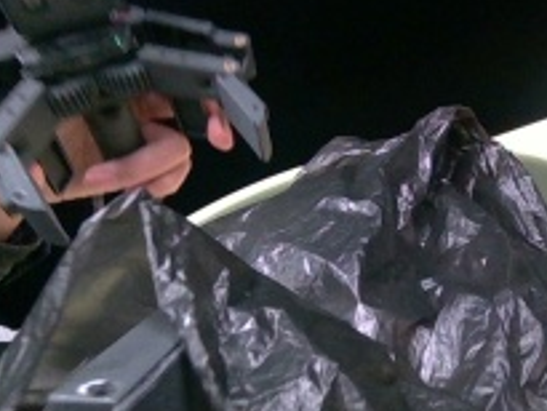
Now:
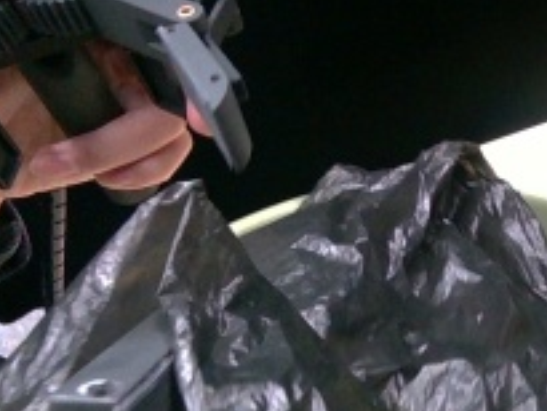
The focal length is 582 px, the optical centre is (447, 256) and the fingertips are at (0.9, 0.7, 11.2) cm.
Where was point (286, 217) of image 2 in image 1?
[295, 185]
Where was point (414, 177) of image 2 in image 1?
[414, 140]
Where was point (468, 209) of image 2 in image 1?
[464, 170]
